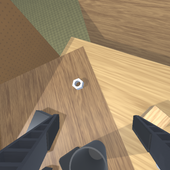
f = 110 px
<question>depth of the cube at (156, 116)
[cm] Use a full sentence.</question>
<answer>Along the camera's viewing axis, the cube at (156, 116) is 25.0 cm out.</answer>
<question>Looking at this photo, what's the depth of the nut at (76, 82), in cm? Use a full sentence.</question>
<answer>The range from the camera to the nut at (76, 82) is 36.5 cm.</answer>
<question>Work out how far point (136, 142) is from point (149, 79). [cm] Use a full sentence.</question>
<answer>The vector from point (136, 142) to point (149, 79) has a length of 18.1 cm.</answer>
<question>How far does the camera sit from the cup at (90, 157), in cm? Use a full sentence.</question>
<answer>The cup at (90, 157) is at a depth of 29.2 cm.</answer>
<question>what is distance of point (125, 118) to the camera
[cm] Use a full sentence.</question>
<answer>The range from the camera to point (125, 118) is 30.7 cm.</answer>
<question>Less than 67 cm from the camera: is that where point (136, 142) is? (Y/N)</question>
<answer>Y</answer>
